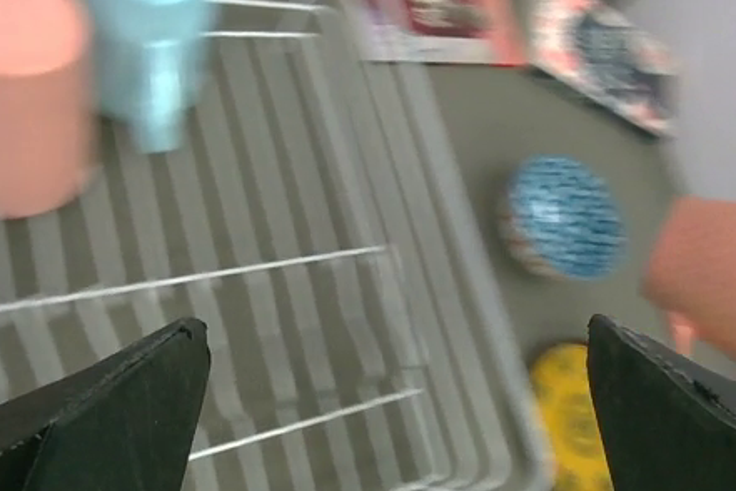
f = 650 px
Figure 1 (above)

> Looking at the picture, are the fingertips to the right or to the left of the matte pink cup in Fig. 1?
right
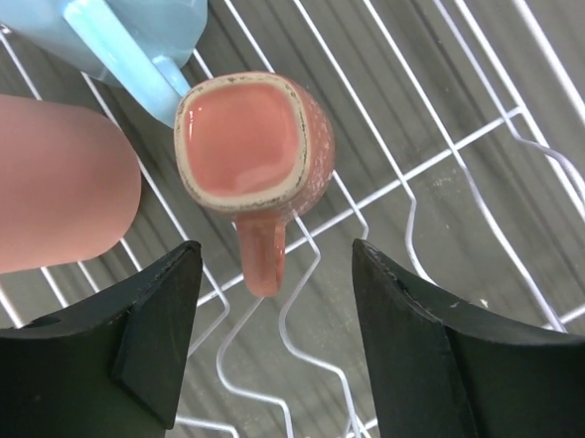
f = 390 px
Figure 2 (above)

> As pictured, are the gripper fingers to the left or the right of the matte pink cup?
right
